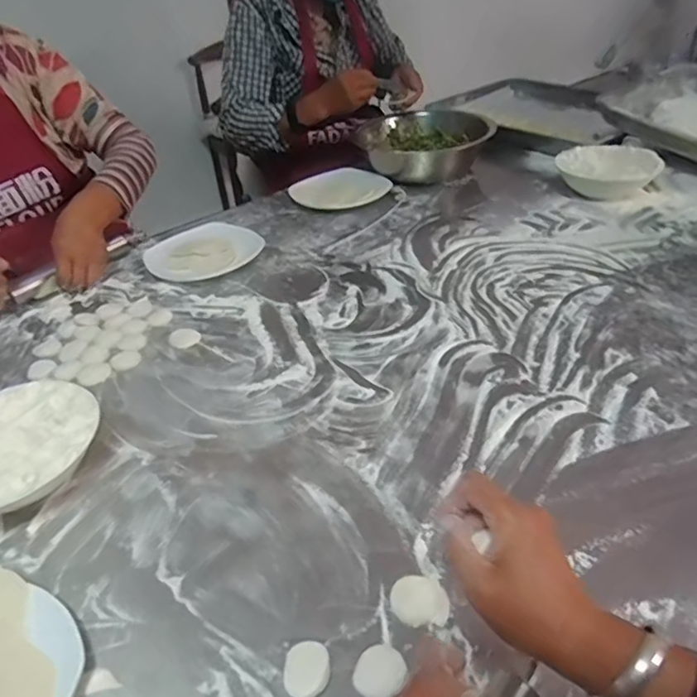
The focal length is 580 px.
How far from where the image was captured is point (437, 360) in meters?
0.701

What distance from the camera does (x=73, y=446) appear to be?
0.546 meters

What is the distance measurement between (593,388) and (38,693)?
22.85 inches

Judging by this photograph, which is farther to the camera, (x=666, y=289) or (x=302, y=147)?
(x=302, y=147)

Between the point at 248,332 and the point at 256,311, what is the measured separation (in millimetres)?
52

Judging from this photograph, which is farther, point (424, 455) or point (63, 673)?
point (424, 455)

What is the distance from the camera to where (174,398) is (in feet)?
2.233

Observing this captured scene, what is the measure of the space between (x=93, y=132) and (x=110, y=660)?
943 mm

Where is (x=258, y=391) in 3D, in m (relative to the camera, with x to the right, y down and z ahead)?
(-0.106, 0.051, 0.679)

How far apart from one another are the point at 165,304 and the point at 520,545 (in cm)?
67.8

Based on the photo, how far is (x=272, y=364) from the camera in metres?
0.722

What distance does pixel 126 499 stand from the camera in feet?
1.848

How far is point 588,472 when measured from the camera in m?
0.548

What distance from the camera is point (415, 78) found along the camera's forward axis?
4.349 ft

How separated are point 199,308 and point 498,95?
1278 mm

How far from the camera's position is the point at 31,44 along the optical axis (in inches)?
40.31

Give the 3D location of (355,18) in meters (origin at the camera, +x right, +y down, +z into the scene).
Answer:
(0.017, -0.792, 1.385)

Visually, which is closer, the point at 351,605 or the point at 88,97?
the point at 351,605

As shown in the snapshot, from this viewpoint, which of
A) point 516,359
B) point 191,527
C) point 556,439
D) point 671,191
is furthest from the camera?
point 671,191

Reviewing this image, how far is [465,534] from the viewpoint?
36.5 centimetres

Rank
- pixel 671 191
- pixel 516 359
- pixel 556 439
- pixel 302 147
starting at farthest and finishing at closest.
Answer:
pixel 302 147, pixel 671 191, pixel 516 359, pixel 556 439

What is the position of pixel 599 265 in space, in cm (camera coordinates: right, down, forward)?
(37.1, -12.3, 85.2)

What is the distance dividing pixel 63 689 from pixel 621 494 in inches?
19.01
